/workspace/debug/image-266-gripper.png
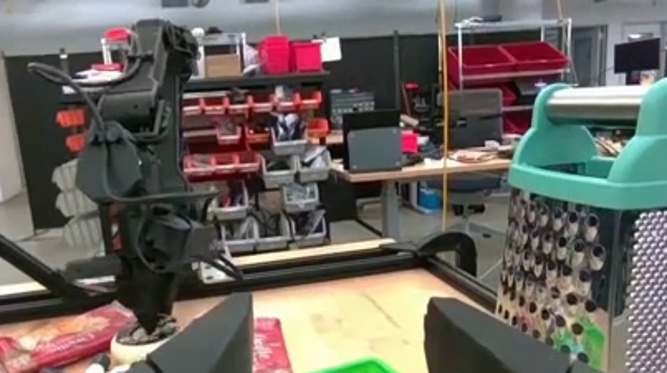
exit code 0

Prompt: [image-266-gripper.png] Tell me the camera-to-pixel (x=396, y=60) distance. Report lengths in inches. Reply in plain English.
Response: 200.2 inches, roughly.

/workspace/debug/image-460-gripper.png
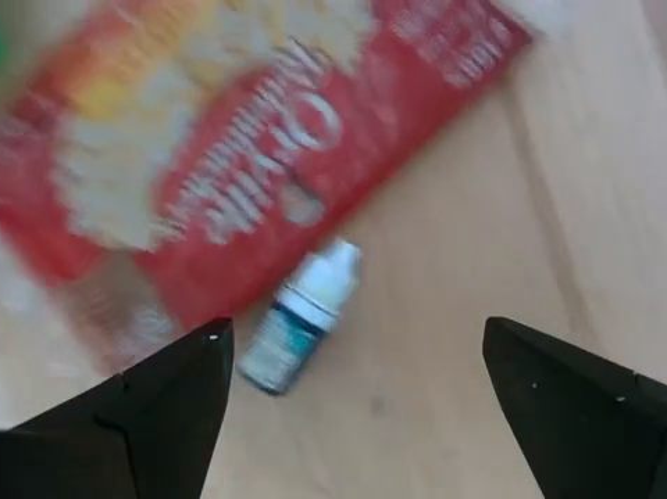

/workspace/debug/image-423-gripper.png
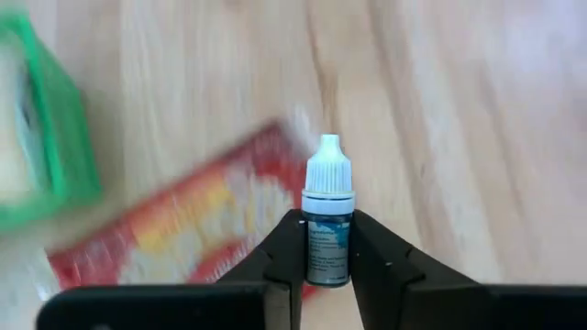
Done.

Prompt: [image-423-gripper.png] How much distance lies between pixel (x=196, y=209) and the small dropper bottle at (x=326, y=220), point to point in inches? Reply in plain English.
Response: 4.5 inches or so.

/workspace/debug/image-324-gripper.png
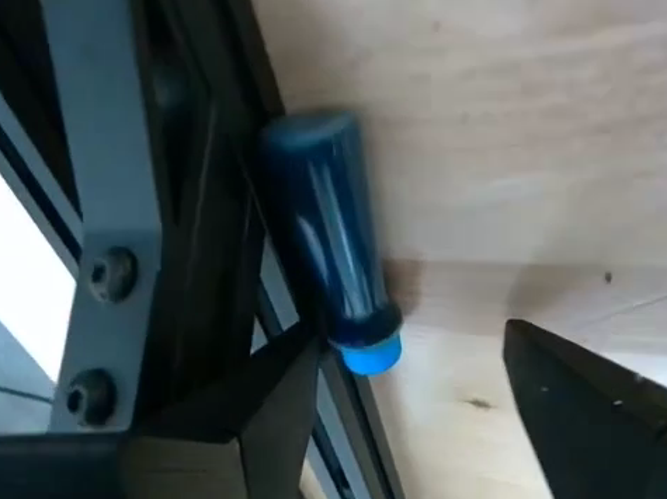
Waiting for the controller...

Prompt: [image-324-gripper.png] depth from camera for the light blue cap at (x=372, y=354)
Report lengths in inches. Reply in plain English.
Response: Maybe 4.7 inches.

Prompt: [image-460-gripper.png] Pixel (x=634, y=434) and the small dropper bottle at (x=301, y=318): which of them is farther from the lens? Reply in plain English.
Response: I'd go with the small dropper bottle at (x=301, y=318).

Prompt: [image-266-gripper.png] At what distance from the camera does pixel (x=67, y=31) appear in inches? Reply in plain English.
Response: Maybe 193.3 inches.

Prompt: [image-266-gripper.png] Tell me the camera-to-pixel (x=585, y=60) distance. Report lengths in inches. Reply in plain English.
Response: Close to 212.3 inches.

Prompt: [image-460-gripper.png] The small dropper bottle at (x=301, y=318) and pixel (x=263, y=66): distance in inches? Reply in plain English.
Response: About 3.0 inches, straight-line.

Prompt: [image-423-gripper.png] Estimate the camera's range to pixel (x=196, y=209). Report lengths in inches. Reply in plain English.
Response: Somewhere near 7.1 inches.

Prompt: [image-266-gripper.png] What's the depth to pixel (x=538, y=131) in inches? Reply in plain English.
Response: Around 16.1 inches.

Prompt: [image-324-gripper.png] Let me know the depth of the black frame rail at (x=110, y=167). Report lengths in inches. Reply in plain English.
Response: Around 3.0 inches.

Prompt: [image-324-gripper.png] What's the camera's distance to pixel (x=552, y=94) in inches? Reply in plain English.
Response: Its depth is about 3.4 inches.

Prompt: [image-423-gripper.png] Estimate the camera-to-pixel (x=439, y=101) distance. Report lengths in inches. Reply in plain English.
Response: About 8.3 inches.

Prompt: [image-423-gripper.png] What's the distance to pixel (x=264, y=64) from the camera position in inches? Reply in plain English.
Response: It's 8.5 inches away.

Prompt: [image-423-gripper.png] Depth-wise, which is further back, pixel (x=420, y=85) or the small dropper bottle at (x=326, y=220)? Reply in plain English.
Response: It's pixel (x=420, y=85).

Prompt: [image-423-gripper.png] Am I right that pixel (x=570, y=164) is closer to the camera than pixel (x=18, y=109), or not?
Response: No

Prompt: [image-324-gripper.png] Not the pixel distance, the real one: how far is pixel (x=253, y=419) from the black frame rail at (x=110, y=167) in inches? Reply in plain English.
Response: Best guess: 1.8 inches.

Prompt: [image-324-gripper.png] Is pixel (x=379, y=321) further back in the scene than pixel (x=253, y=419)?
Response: Yes

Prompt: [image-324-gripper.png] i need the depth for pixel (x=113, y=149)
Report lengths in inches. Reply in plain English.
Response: Its depth is about 3.0 inches.

